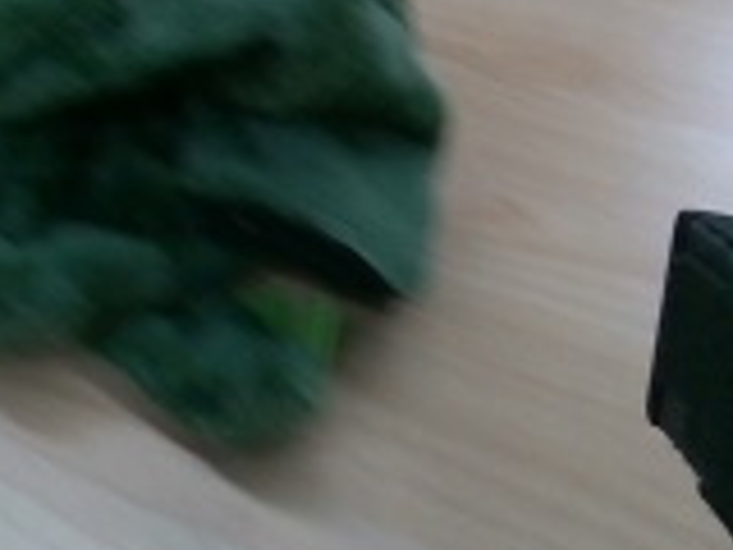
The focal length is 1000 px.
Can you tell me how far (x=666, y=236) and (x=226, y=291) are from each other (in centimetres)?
11.2

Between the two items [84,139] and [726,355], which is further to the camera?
[84,139]

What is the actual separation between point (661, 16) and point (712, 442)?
24.9 cm

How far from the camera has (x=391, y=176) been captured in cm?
21.7

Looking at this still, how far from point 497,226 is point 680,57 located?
0.299 ft

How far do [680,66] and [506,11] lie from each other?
0.054 meters

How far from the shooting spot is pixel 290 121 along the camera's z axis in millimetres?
209

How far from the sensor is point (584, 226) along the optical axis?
25.8 centimetres

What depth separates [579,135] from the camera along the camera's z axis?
0.917ft

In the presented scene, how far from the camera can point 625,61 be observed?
30.1 cm

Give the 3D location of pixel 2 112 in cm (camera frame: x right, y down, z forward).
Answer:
(-8.0, -3.6, 20.8)

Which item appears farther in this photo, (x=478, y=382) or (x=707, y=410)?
(x=478, y=382)

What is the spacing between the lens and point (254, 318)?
0.702ft

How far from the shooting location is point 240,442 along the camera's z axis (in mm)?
213

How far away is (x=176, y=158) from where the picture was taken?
0.688 feet

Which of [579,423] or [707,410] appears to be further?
[579,423]

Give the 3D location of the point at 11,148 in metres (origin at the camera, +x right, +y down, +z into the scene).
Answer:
(-0.082, -0.029, 0.221)

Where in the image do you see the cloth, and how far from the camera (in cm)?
[125, 126], 21.6 cm
